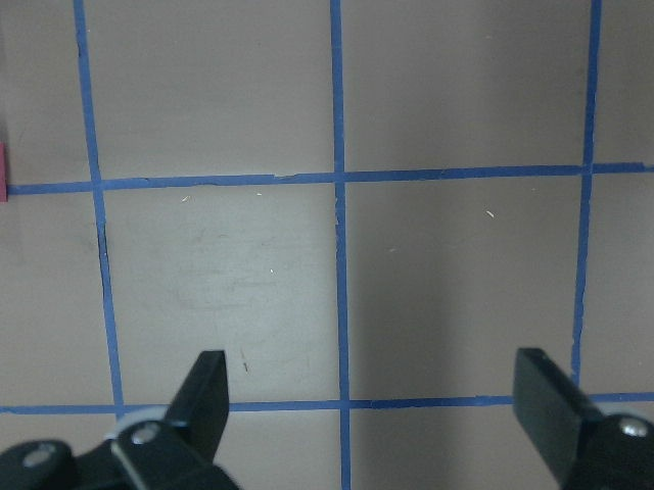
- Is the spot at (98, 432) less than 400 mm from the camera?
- no
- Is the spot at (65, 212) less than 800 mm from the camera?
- yes
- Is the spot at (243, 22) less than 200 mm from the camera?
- no
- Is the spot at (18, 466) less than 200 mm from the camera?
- yes
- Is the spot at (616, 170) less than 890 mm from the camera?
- yes
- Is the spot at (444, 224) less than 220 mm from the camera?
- no
